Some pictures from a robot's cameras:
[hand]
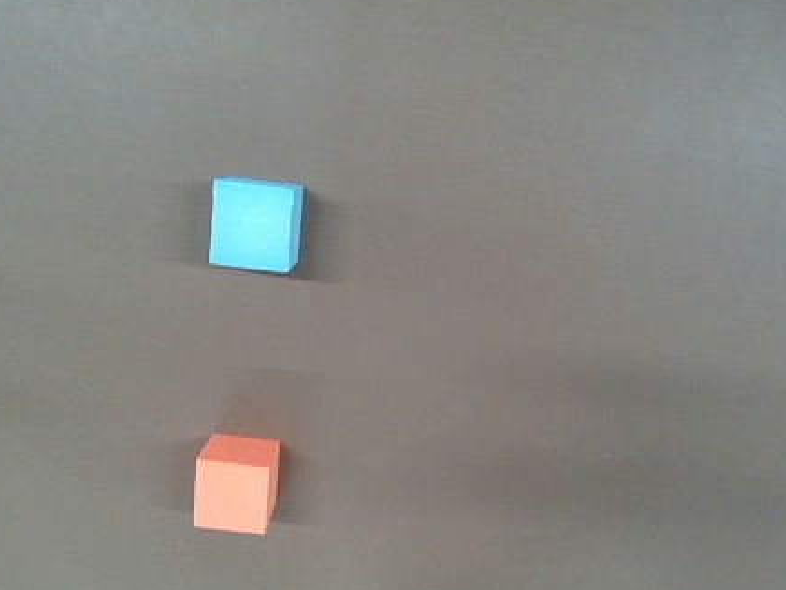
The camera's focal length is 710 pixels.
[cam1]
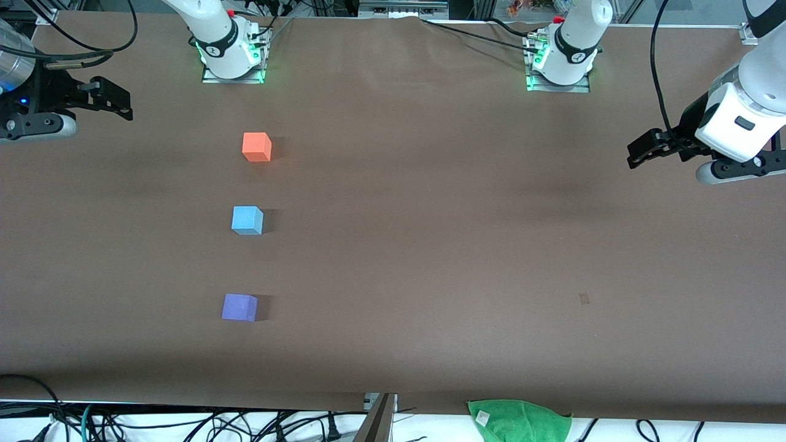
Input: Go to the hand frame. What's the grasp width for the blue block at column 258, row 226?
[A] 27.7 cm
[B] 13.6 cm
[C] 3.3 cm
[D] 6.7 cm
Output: D
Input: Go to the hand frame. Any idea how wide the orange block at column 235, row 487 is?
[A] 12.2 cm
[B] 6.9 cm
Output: B
